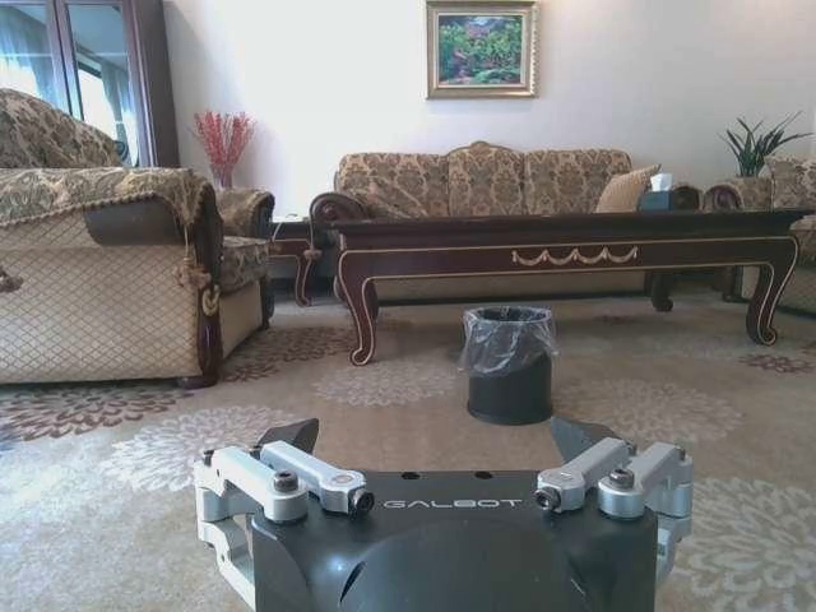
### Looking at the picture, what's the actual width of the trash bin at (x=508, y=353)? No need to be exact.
0.2 metres

